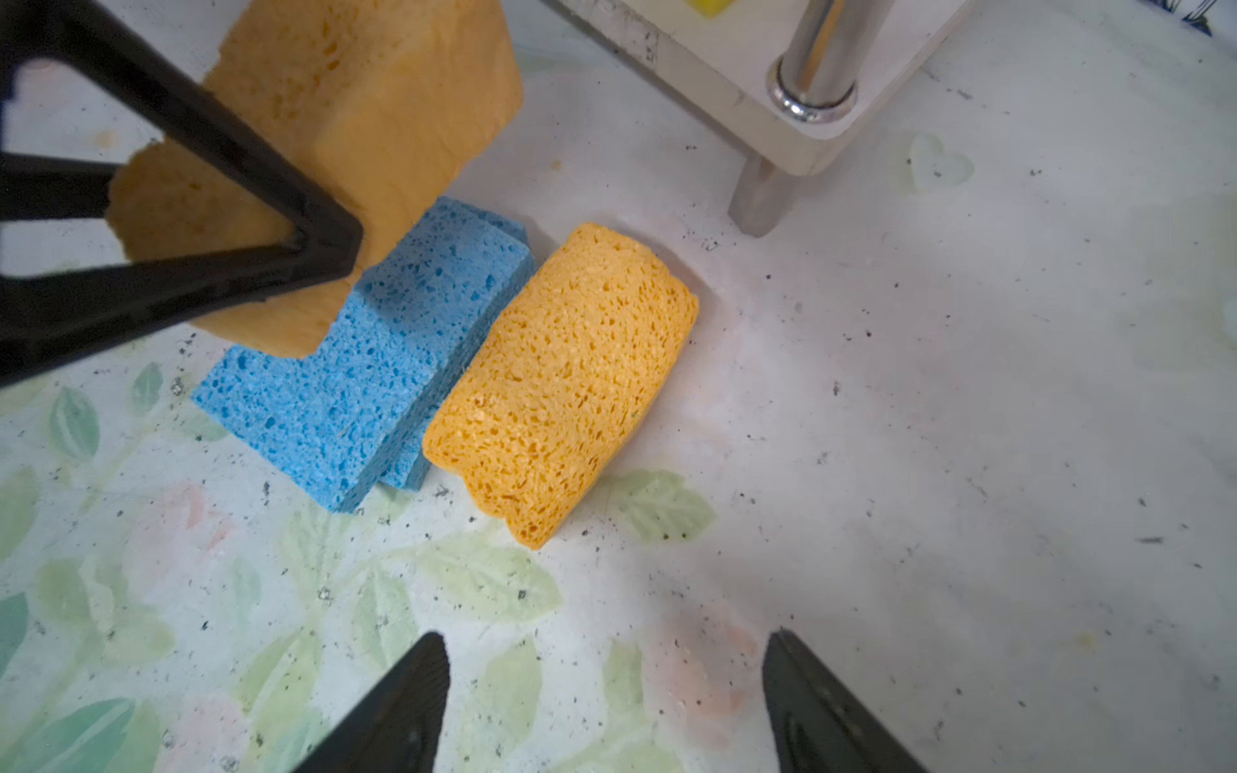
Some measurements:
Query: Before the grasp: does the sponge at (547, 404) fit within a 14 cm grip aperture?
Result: Yep.
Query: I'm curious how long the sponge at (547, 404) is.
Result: Approx. 11.0 cm.
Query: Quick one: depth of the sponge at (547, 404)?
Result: Approx. 15.9 cm.
